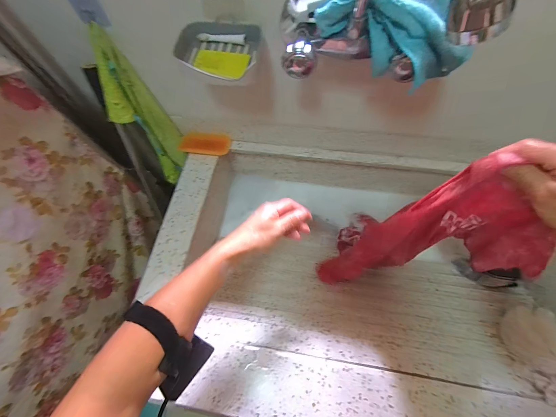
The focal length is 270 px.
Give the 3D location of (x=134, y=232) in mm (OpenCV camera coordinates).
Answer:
(-369, 61, 687)

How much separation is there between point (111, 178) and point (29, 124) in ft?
0.626

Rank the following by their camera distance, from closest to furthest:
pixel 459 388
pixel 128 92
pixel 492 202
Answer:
1. pixel 492 202
2. pixel 459 388
3. pixel 128 92

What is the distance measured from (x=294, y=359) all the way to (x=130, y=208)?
0.516m

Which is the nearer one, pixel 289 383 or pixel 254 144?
pixel 289 383

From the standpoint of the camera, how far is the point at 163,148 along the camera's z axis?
0.712 m

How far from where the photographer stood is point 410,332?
0.535m

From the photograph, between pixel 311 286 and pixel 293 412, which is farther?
pixel 311 286

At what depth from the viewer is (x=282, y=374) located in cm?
46.9

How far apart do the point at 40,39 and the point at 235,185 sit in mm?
516

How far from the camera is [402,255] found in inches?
20.14

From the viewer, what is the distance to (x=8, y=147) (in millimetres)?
398

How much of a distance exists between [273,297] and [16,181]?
49.7 centimetres

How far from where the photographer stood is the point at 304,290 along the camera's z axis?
2.029ft

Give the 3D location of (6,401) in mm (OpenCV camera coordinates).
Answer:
(-439, 314, 433)

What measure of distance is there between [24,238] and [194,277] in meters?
0.327

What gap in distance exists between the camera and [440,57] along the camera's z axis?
13.05 inches

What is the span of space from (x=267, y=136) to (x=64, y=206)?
0.434 meters

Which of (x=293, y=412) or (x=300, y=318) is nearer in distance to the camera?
(x=293, y=412)

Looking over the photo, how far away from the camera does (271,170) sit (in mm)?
776

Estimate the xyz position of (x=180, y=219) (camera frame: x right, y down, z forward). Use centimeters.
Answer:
(-22.3, 2.5, 61.6)

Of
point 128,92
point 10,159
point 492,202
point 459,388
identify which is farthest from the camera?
point 128,92

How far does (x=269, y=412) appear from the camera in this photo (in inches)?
17.60
